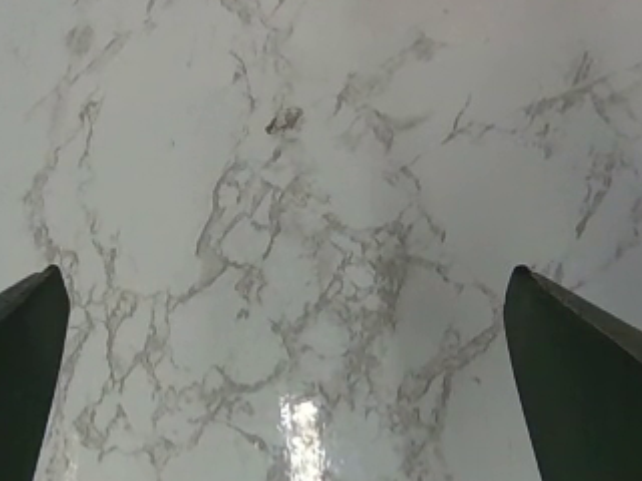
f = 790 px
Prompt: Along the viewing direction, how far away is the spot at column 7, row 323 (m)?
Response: 0.12 m.

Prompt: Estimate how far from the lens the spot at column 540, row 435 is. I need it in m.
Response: 0.14 m.

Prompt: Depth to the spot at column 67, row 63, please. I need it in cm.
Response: 29 cm.

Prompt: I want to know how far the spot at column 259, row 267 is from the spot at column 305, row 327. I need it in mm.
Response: 25 mm.

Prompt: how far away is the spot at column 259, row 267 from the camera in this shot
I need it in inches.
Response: 10 in.

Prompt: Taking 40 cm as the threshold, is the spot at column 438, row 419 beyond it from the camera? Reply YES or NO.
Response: NO.

